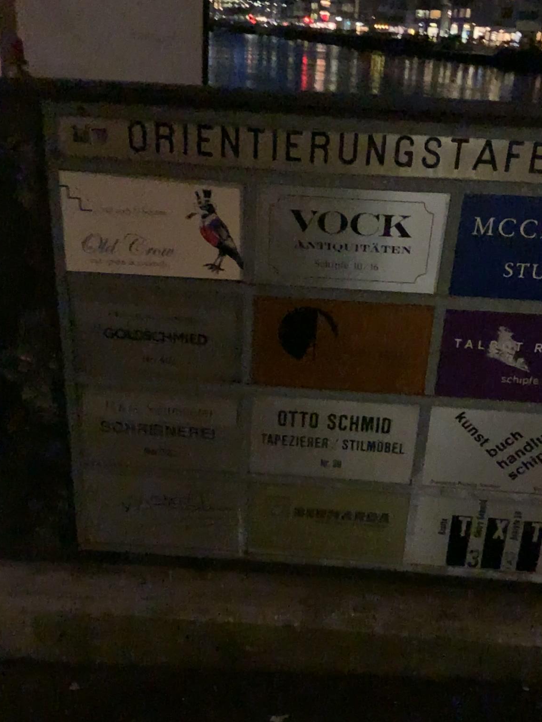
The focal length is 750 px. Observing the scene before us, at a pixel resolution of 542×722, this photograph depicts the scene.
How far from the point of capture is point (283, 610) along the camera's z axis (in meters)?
1.57

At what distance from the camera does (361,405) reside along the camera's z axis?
145 cm

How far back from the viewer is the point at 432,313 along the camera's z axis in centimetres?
136

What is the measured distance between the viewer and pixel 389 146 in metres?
1.26

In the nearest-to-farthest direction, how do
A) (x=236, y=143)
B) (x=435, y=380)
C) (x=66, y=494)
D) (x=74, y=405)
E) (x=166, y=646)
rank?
(x=236, y=143)
(x=435, y=380)
(x=74, y=405)
(x=166, y=646)
(x=66, y=494)

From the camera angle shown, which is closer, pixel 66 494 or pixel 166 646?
pixel 166 646

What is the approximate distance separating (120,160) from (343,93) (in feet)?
1.30

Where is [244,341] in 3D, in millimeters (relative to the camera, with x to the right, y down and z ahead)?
(-50, -37, 1427)

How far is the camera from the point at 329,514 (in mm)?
1561

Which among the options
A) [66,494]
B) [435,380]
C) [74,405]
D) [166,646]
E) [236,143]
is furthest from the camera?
[66,494]

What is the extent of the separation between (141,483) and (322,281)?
579 millimetres

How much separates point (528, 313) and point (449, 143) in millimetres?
340

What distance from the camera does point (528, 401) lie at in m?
1.42

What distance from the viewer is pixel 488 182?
4.16ft

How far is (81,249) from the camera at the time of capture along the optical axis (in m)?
1.37

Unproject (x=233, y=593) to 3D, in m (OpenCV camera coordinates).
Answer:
(-0.08, 0.50, 1.63)

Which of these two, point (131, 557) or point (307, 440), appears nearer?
point (307, 440)

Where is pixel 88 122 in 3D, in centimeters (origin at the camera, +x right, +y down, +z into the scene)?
(-31, -41, 130)

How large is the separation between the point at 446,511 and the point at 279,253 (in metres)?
0.64

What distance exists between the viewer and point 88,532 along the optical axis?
5.35 ft

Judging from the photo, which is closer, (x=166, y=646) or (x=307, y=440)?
(x=307, y=440)

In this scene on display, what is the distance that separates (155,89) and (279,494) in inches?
31.9

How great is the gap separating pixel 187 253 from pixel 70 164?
25 centimetres
